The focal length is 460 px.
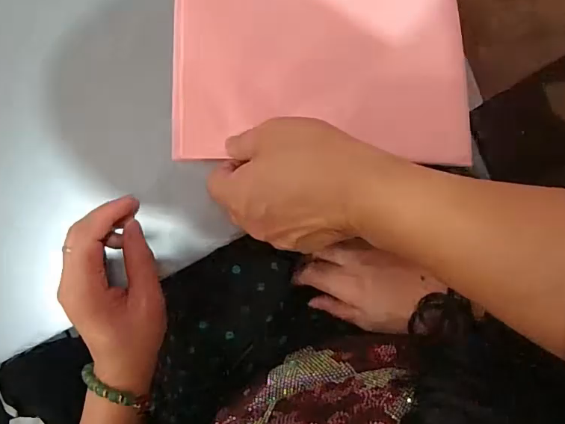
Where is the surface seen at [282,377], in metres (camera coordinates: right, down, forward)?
(0.001, 0.124, 0.331)

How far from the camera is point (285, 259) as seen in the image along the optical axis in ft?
1.340

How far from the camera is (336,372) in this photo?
0.312m

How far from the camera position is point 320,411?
27.0 centimetres

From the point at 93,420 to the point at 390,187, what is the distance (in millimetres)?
276

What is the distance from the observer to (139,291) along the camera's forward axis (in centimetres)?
29.3

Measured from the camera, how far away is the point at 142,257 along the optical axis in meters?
0.301

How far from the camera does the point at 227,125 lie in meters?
0.342

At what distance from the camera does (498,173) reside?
85.4 cm

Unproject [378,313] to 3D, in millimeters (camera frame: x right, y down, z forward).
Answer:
(76, 78, 349)

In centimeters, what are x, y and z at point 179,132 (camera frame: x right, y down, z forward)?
(-7.8, -6.1, 34.4)

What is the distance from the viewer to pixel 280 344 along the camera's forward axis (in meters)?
0.394

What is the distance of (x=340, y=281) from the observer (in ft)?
1.183
